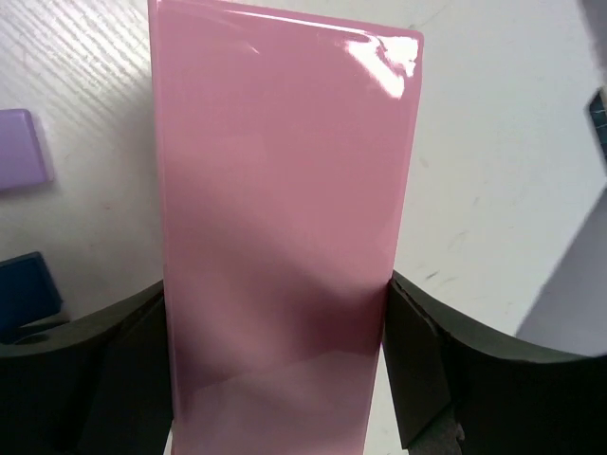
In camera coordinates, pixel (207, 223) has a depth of 9.9 centimeters.
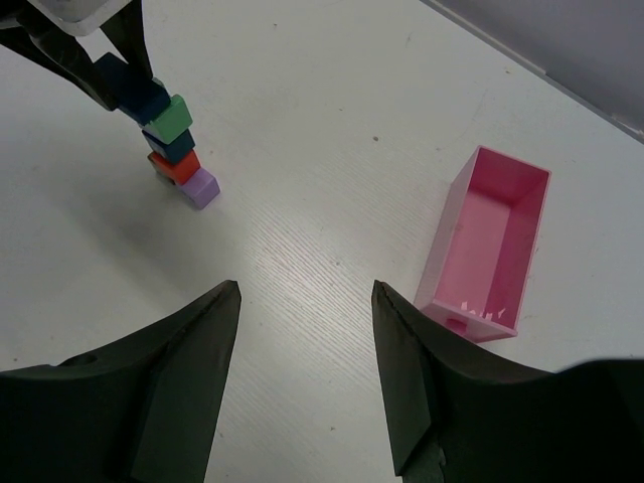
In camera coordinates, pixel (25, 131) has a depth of 43.7 centimeters.
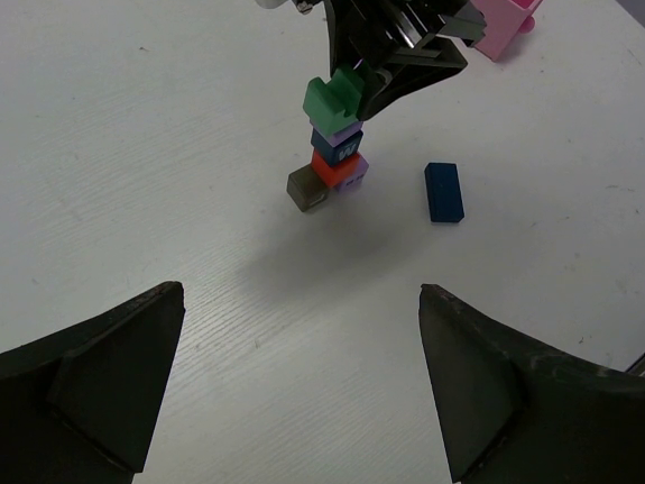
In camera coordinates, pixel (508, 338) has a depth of 9.5 centimeters.
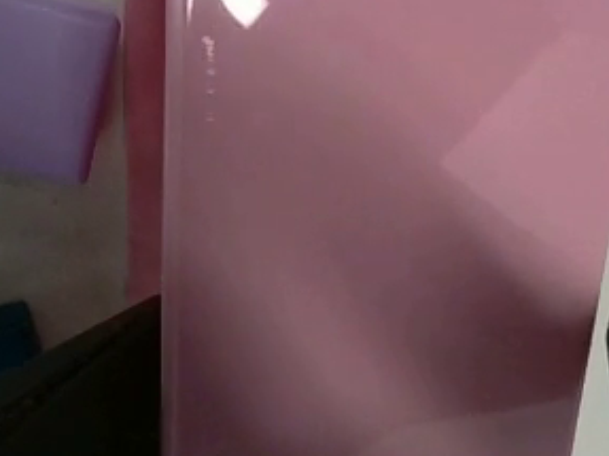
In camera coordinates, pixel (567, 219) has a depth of 12.1 centimeters.
